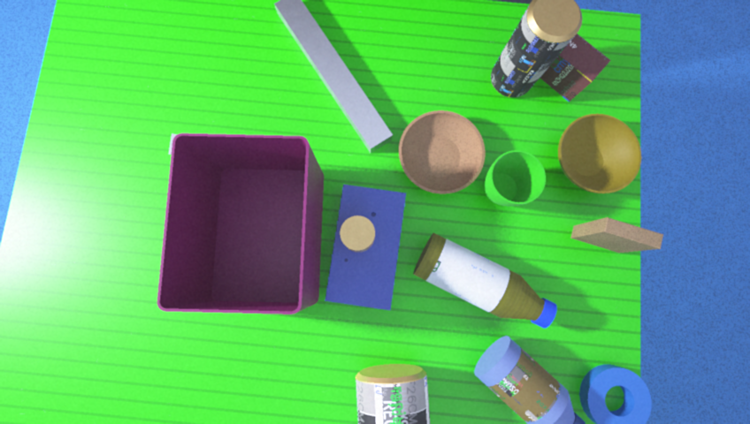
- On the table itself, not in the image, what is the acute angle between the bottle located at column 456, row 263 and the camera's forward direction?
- 66 degrees.
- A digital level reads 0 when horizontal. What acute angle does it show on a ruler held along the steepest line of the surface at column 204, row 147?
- 90 degrees.
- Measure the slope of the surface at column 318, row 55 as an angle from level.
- 0 degrees.
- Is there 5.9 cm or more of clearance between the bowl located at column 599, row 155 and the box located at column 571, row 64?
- Nope.
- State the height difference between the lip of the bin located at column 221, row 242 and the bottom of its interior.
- 12.1 cm.
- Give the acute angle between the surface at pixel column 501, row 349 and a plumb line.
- 1 degree.
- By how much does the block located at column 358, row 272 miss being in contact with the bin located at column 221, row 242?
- 1.0 cm.
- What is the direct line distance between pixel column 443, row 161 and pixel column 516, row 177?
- 8.8 cm.
